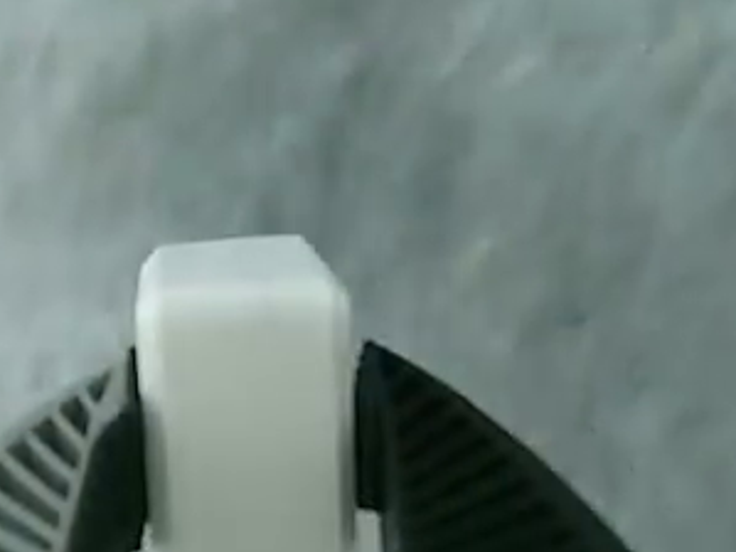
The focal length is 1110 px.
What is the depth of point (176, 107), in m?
0.166
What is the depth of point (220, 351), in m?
0.110
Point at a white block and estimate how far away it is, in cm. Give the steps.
Pixel: (244, 531)
Endpoints: (148, 504), (355, 501)
Span in the image = √((355 - 148)² + (504 - 501)²) = 207 px
Real span ≈ 2.2 cm
Distance = focal length × real span / span in the image = 1110 × 2.2 / 207 = 11.8 cm
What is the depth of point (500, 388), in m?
0.156
